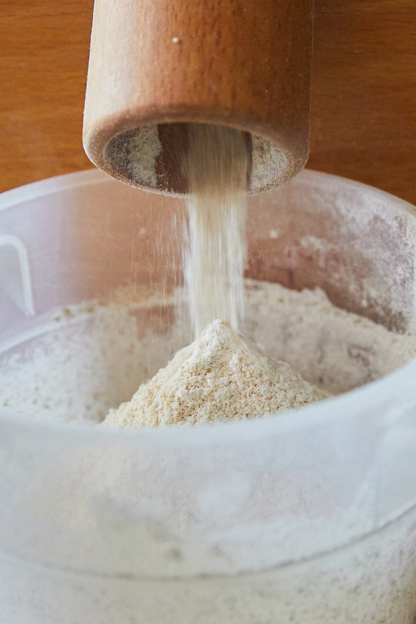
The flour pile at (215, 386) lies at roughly 14.7 inches from the camera.
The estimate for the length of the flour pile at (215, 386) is 3.3 inches.
